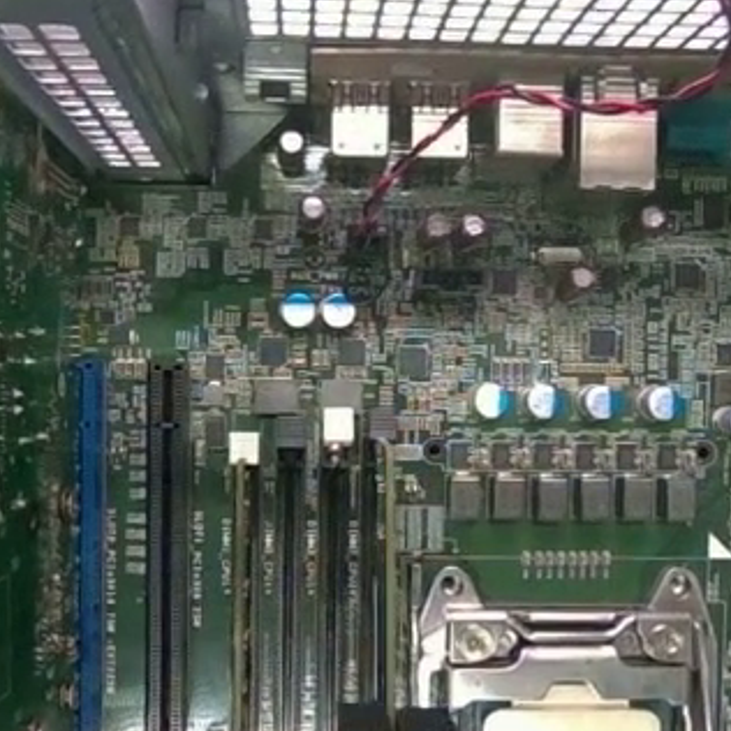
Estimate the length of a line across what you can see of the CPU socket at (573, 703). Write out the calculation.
Physical size ≈ 7.2 cm
Edges: (417, 703), (718, 703)
Size in pixels = 718 − 417 = 301 px
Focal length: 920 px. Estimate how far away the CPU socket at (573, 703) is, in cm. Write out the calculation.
Depth = focal length × physical size ÷ size in pixels = 920 × 7.2 ÷ 301 = 22.0 cm
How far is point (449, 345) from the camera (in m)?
0.222
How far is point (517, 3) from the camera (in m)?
0.165
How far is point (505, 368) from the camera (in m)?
0.222
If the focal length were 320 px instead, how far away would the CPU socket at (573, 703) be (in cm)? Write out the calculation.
Depth = focal length × physical size ÷ size in pixels = 320 × 7.2 ÷ 301 = 7.7 cm
